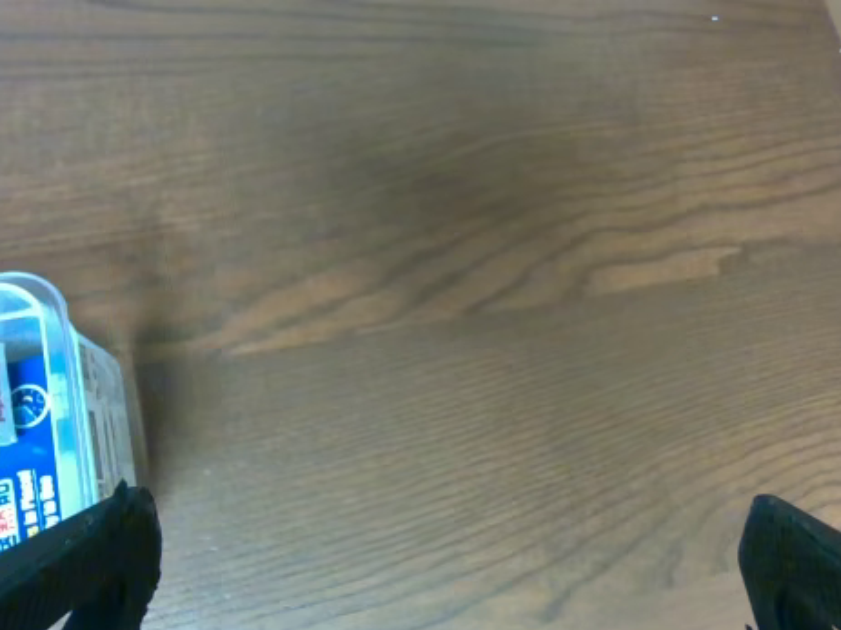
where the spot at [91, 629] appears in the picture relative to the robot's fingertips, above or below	below
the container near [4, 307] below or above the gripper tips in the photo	above
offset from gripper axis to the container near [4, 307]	left: 19.4 cm; down: 2.8 cm
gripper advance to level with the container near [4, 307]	16.1 cm
